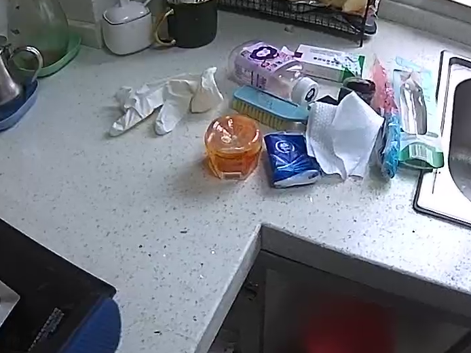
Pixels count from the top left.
(1) If a cursor that belongs on the white tissue @ (x=345, y=131) sat on the orange jar @ (x=229, y=148) instead, which way would it be off, left or right?
Solution: left
(2) If the camera image were flipped horizontally, on which side of the purple bottle @ (x=267, y=66) would the white tissue @ (x=345, y=131) appear, left or right?
Solution: left
